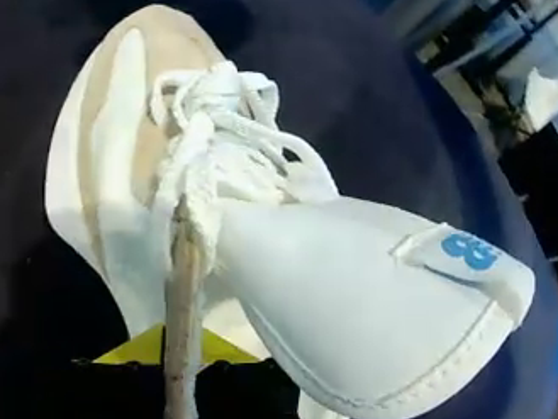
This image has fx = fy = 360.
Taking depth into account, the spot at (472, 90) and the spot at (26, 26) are 2565 mm apart.
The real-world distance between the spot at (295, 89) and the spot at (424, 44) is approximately 684 mm.
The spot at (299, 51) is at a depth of 335 mm.
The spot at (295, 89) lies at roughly 317 mm from the camera.
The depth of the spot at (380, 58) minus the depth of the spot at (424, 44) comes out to -406 mm.
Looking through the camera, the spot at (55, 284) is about 187 mm away.
